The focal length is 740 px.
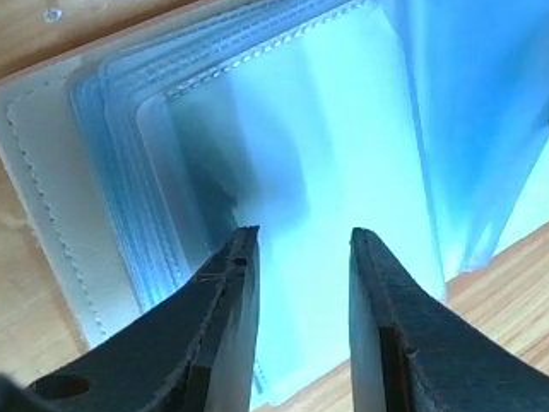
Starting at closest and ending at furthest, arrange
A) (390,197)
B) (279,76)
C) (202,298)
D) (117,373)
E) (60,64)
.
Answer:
(117,373) → (202,298) → (60,64) → (279,76) → (390,197)

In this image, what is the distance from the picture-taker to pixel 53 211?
0.454ft

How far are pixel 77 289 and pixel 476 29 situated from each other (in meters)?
0.106

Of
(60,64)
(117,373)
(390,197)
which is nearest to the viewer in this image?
(117,373)

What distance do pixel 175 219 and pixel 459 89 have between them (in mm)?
75

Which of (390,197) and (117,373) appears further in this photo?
(390,197)

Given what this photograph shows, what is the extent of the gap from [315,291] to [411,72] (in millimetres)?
55

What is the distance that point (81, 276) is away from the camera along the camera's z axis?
0.148m

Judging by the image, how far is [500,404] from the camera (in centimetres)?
6.9

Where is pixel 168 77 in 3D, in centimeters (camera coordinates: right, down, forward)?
(-1.9, -2.4, 13.6)

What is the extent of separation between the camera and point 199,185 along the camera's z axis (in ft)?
0.486

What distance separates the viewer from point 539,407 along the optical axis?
0.220ft

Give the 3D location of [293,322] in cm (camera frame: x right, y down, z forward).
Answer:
(0.5, 2.7, 17.5)

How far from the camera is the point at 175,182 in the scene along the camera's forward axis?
0.146 metres

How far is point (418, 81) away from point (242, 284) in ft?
0.253

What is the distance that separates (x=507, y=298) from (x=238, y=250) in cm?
14.1

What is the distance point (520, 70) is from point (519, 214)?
5.0 cm

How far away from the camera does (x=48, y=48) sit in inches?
4.94

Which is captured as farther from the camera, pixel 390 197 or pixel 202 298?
pixel 390 197

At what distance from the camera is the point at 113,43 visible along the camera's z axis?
0.424ft

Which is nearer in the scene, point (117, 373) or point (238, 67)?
point (117, 373)

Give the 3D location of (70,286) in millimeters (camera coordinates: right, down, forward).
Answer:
(-40, 16, 149)

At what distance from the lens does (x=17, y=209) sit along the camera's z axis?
0.137 metres
